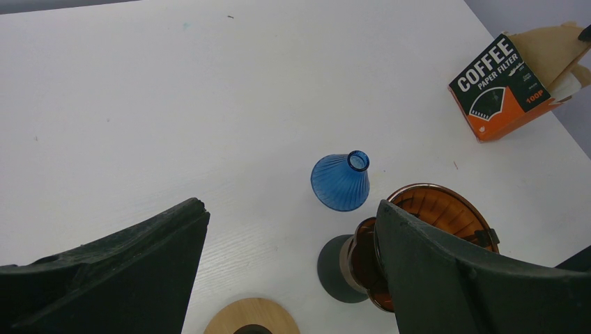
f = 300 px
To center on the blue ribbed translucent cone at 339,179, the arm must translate right.
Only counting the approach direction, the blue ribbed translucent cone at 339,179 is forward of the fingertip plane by 18cm.
